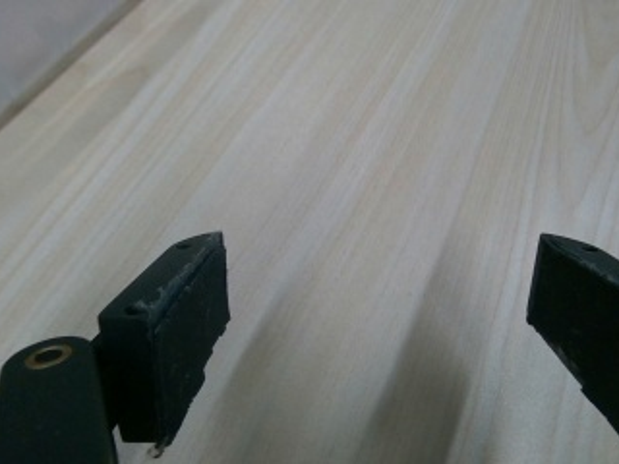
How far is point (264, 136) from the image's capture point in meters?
0.154

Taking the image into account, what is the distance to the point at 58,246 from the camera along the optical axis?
0.436ft

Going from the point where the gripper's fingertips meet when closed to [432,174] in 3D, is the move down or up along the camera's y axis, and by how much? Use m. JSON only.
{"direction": "up", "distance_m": 0.028}

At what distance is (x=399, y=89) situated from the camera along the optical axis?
16.6 cm

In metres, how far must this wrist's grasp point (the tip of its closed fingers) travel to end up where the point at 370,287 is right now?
0.019

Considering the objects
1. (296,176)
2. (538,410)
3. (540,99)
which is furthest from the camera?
(540,99)

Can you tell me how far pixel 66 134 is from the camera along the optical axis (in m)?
0.152

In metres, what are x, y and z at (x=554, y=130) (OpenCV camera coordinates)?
(0.097, -0.040, 0.159)

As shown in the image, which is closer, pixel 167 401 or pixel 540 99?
pixel 167 401

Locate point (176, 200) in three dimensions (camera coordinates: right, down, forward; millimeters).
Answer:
(-43, -10, 141)

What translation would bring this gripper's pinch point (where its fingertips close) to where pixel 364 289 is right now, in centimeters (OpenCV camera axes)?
(-0.1, 1.0, 1.6)

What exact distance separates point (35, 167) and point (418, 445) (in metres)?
0.147

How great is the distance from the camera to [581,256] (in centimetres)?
7.8

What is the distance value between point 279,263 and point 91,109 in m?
0.091

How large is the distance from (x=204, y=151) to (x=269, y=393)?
0.084m

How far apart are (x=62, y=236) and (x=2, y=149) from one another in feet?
0.137

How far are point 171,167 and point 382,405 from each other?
102mm

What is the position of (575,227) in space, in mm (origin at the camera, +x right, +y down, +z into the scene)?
(93, -2, 140)

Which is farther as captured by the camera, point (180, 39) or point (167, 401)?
point (180, 39)

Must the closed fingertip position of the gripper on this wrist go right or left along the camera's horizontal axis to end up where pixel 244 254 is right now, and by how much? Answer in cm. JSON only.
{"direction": "left", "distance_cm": 3.9}

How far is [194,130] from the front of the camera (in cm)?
15.4

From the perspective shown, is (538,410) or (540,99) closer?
(538,410)

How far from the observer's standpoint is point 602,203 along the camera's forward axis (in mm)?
144

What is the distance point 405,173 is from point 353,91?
0.042 meters

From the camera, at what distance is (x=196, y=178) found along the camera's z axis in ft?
0.475

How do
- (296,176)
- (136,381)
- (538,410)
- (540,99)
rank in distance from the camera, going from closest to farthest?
(136,381)
(538,410)
(296,176)
(540,99)

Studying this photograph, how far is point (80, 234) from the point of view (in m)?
0.135
